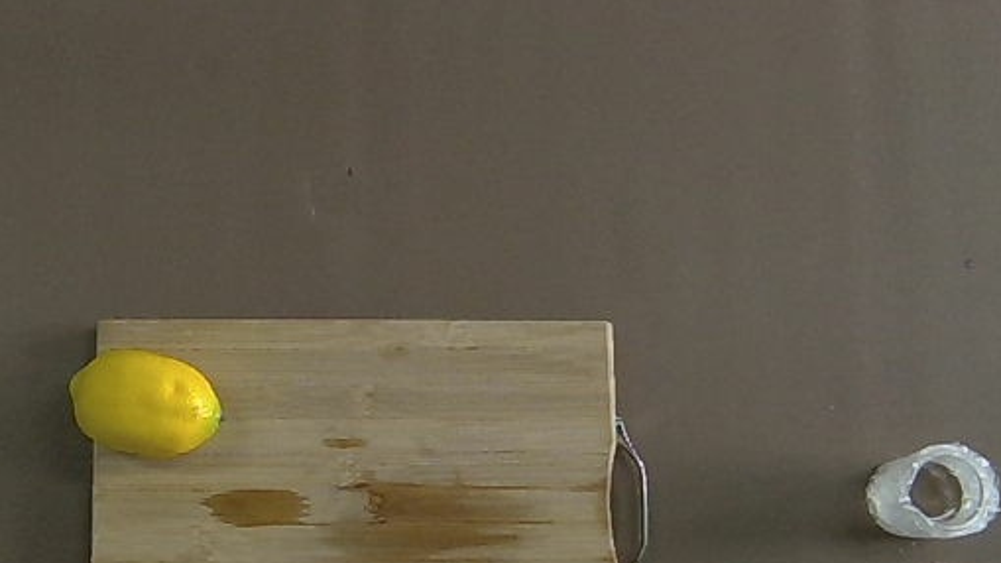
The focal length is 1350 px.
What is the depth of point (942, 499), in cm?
85.6
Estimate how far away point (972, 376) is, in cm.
88.9
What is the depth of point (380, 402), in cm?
86.3
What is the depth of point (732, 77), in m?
0.921
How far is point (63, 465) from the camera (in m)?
0.877
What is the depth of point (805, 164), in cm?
90.6
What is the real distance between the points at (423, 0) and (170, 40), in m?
0.176
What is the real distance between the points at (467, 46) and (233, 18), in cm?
16.2
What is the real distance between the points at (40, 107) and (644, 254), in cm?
41.7
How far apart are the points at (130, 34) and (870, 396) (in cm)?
55.4
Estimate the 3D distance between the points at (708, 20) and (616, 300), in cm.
21.1
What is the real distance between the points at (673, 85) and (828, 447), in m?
0.266
